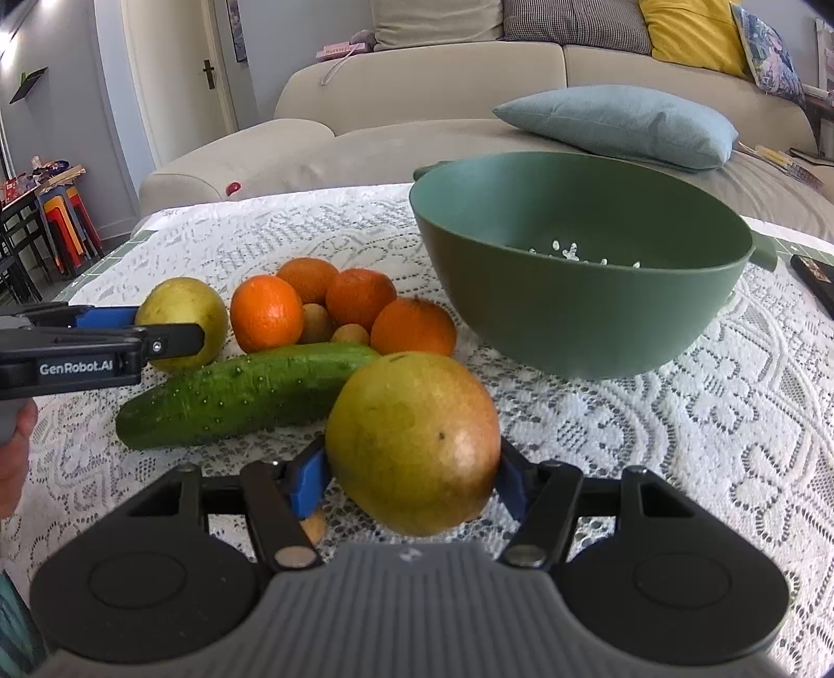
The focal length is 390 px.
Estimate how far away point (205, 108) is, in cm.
217.0
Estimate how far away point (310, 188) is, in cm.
59.7
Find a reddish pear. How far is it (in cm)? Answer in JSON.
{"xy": [415, 444], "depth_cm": 10.6}
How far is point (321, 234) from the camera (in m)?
0.393
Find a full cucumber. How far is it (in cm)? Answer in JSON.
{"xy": [245, 391], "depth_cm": 17.1}
